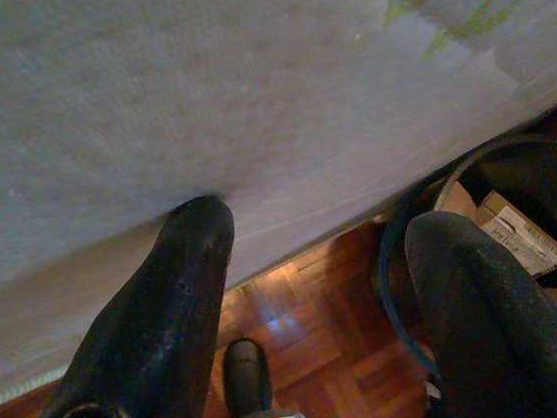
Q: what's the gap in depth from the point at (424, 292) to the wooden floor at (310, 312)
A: Just about 53.2 cm.
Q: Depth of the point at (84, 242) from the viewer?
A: 9.0 cm.
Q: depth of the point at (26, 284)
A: Somewhere near 9.8 cm.
